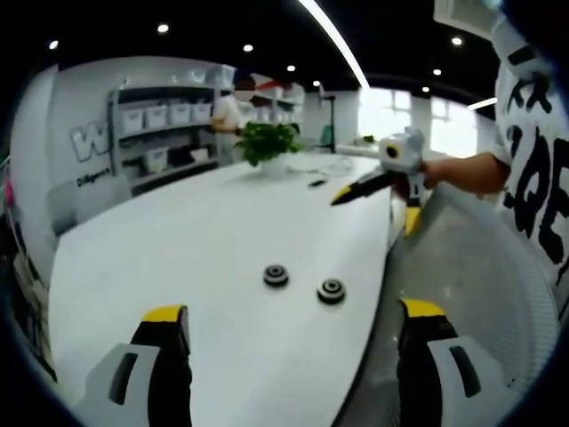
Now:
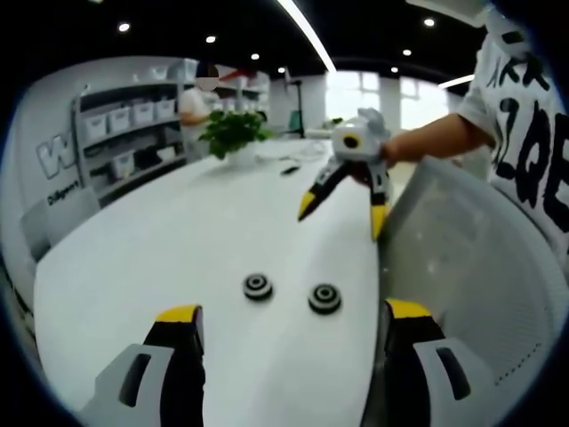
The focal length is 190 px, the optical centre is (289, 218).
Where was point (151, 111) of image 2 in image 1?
[188, 112]
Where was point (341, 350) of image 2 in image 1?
[339, 336]
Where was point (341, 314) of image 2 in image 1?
[344, 305]
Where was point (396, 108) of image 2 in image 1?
[427, 128]
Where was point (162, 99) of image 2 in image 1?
[198, 102]
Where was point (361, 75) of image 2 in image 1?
[393, 93]
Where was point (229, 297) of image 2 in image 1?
[250, 282]
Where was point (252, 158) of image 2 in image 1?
[283, 169]
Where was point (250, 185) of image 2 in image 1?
[279, 193]
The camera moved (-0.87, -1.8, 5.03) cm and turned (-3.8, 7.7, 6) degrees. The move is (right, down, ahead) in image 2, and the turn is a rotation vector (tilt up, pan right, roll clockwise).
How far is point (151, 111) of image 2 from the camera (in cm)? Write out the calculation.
Match in image 1: (188, 112)
Lens distortion: too large to triangulate
Depth ≈ 151.2 cm
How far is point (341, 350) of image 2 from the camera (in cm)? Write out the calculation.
Match in image 1: (339, 336)
Lens distortion: too large to triangulate
Depth ≈ 17.2 cm
